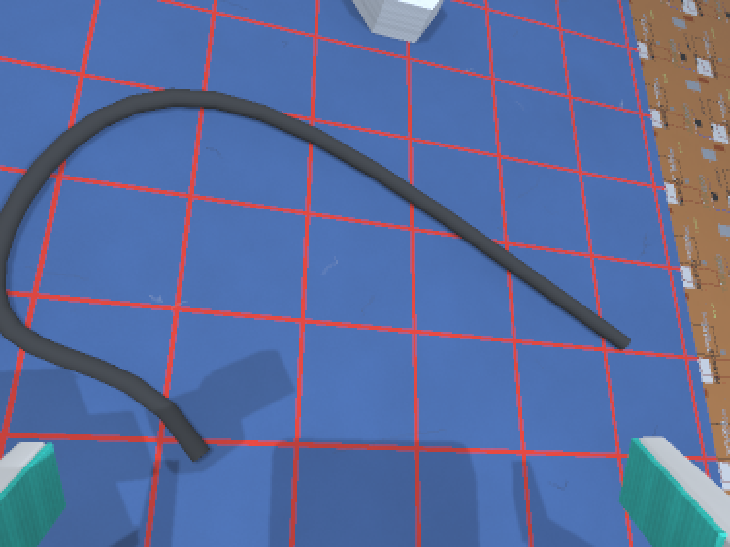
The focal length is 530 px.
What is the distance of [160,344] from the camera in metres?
0.179

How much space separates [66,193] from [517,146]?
198mm

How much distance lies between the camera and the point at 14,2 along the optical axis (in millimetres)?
208

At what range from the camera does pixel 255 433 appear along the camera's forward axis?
0.177 metres

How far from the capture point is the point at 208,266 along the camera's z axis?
0.194 meters

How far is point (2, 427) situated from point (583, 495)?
209mm

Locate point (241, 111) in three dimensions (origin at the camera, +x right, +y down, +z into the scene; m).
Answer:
(-0.051, -0.065, 0.217)

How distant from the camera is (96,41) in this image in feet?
0.699

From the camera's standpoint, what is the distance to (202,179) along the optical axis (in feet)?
0.675

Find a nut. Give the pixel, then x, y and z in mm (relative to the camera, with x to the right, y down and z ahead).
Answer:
[393, 2], at (12, -120, 244)

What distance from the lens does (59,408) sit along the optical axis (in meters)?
0.162

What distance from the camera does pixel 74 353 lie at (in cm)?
16.4

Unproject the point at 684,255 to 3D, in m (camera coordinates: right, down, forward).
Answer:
(0.806, -0.043, 1.365)
